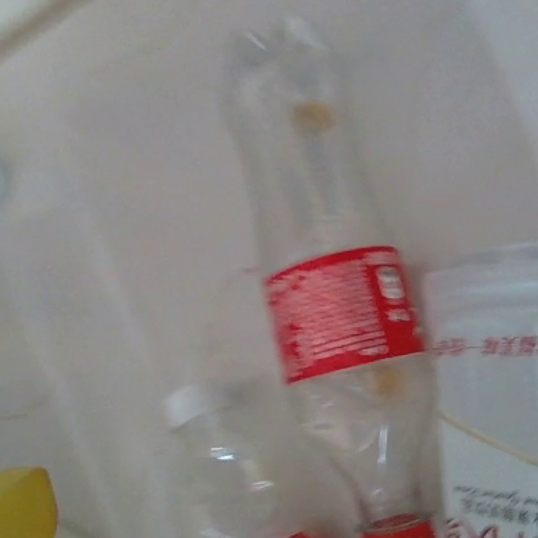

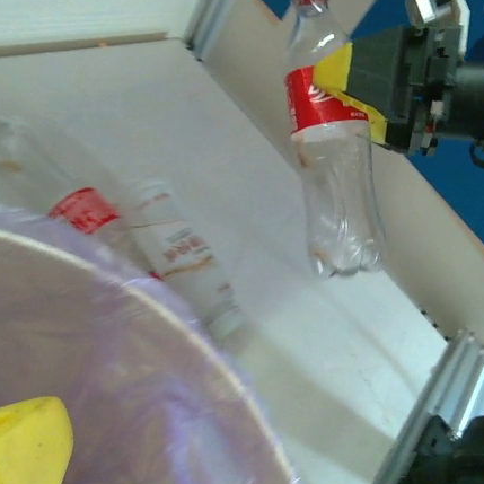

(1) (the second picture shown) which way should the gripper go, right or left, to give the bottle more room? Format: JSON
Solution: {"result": "left"}
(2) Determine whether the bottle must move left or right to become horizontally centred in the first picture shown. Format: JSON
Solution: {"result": "left"}
